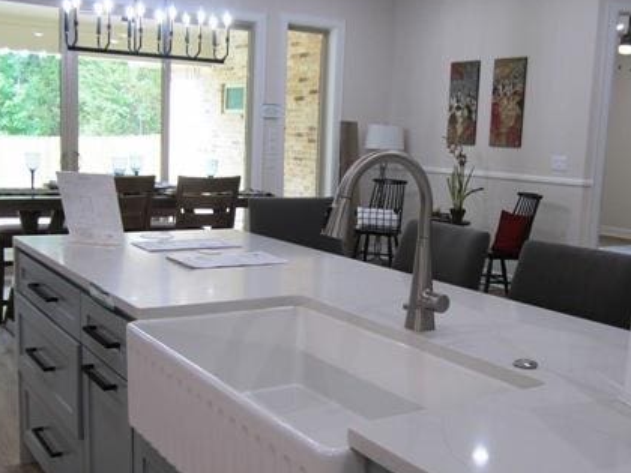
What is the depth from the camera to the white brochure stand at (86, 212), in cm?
282.0
